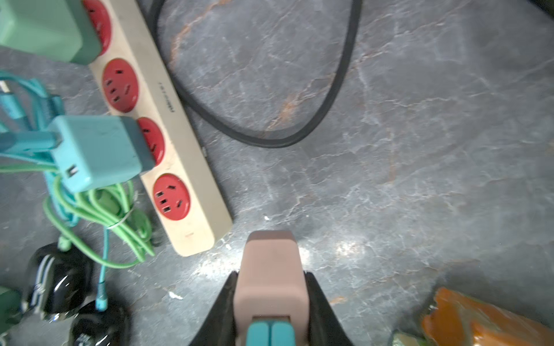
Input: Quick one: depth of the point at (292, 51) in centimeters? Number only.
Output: 15.9
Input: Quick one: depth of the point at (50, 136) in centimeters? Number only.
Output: 10.8
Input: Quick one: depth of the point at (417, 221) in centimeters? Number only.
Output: 16.1
